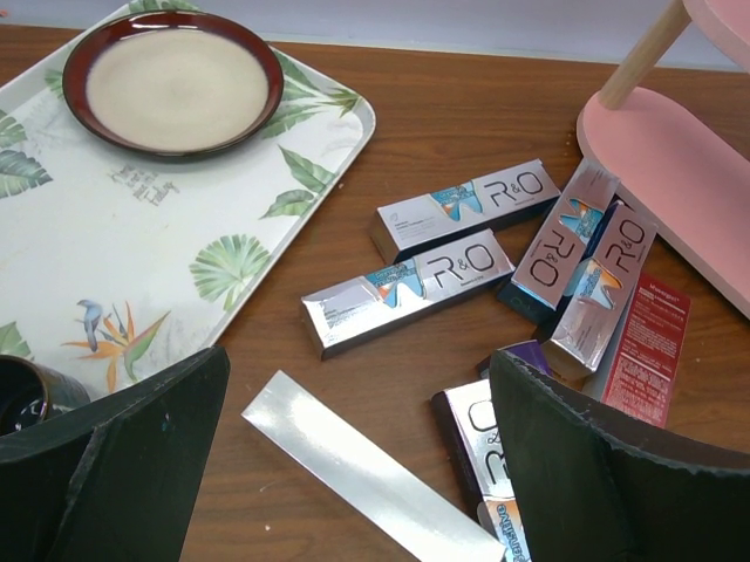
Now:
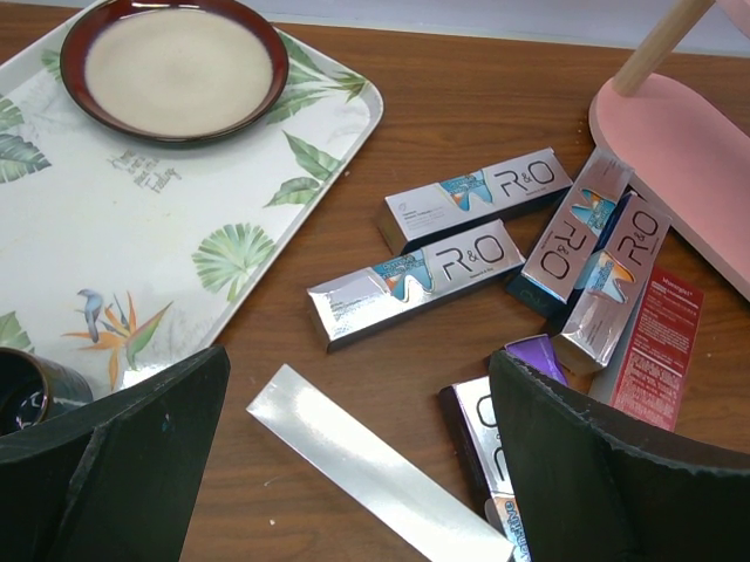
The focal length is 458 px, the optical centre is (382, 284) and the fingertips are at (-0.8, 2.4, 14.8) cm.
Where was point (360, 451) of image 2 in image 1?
[353, 456]
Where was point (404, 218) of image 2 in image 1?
[396, 228]
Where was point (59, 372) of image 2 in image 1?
[58, 380]
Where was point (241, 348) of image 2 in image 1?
[238, 356]
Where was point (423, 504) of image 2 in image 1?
[416, 507]
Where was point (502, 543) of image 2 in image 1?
[494, 546]
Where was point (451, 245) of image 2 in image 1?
[442, 254]
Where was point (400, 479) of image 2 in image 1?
[393, 483]
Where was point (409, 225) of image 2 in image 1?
[401, 235]
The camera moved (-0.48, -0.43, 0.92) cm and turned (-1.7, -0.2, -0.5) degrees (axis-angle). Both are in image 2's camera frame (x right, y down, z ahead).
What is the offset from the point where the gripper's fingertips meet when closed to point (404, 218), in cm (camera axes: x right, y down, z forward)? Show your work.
Match in image 1: (396, 228)
Lens distortion: small
Corrected for the turn = (396, 228) rotated by (1.7, 0.2, 0.5) degrees = (398, 214)
Parallax in x = 398 - 404 = -6 px, too small to triangulate
Depth ≈ 39.5 cm
Right of the camera = (x - centre x) * depth / focal length = (404 - 382) * 39.5 / 458 = 1.9 cm
Down from the camera = (y - centre y) * depth / focal length = (218 - 284) * 39.5 / 458 = -5.7 cm
Offset = (right, down, depth) - fingertips = (1.9, -5.7, 39.5) - (-0.8, 2.4, 14.8) = (2.7, -8.1, 24.7) cm
Would closing now pinch that exact spot? no
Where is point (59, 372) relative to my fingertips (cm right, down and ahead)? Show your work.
Match in image 1: (58, 380)
Lens distortion: small
Corrected for the turn = (58, 380) rotated by (1.7, 0.2, 0.5) degrees = (61, 363)
Parallax in y = 363 - 372 = -9 px, too small to triangulate
Depth ≈ 28.1 cm
Right of the camera ≈ -20.1 cm
Down from the camera ≈ 5.5 cm
Offset = (right, down, depth) - fingertips = (-20.1, 5.5, 28.1) - (-0.8, 2.4, 14.8) = (-19.3, 3.1, 13.3) cm
Would closing now pinch that exact spot? no
